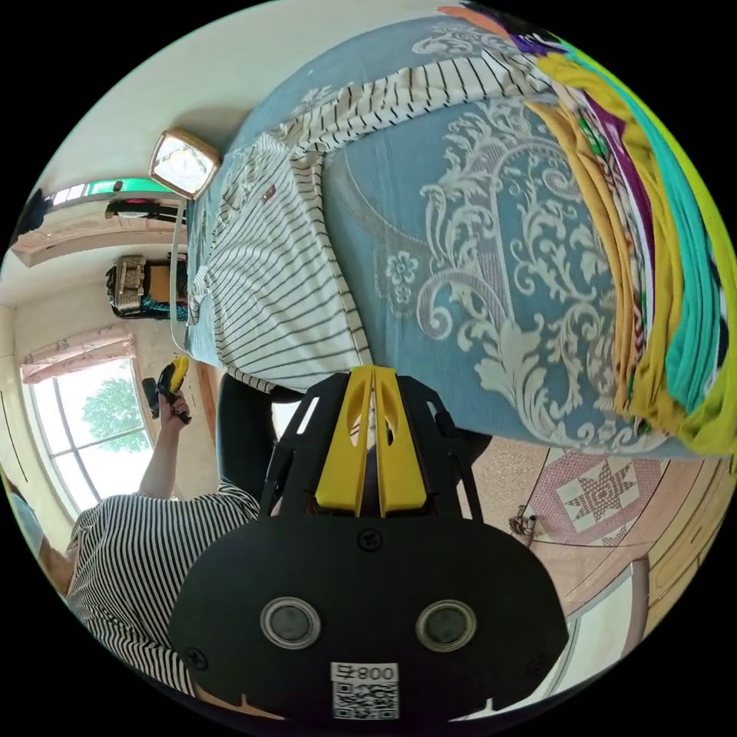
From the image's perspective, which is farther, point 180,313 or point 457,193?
point 180,313

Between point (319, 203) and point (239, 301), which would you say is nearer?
point (319, 203)

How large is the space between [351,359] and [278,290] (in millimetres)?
234

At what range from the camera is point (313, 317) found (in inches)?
13.53

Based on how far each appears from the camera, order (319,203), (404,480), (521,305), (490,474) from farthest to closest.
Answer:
(490,474), (319,203), (521,305), (404,480)

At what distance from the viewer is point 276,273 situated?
388mm

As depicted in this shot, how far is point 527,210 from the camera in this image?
14.3 cm

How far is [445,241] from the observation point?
0.20 metres

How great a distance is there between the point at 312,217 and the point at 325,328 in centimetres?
19.8

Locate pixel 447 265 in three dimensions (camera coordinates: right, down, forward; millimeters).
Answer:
(87, -119, 209)

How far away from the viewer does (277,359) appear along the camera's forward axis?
427mm

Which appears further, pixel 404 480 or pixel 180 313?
pixel 180 313

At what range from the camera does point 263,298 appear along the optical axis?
16.94 inches

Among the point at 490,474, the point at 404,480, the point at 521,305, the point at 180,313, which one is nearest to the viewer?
the point at 404,480

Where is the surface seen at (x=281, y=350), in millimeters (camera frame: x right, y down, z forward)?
(-176, -47, 410)

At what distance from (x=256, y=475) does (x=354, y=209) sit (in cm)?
64.9

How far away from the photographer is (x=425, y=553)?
4.1 centimetres

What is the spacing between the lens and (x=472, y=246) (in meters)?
0.19

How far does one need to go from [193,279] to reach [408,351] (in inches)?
46.79

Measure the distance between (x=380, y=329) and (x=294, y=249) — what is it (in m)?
0.24

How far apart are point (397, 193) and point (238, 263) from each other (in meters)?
0.48

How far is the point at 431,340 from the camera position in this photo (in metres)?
0.24

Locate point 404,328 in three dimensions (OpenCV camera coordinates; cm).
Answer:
(4.3, -5.6, 25.6)
